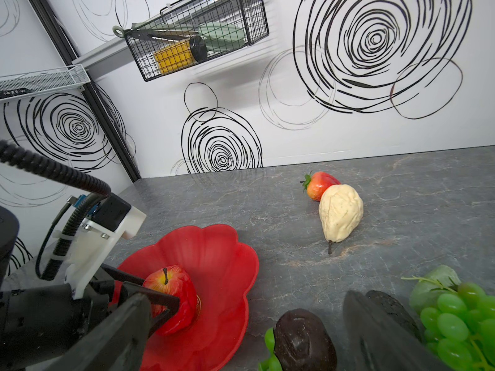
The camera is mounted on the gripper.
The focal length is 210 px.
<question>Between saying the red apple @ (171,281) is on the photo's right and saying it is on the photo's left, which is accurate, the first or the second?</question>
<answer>The second</answer>
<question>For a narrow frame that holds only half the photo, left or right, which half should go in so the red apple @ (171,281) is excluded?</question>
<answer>Right</answer>
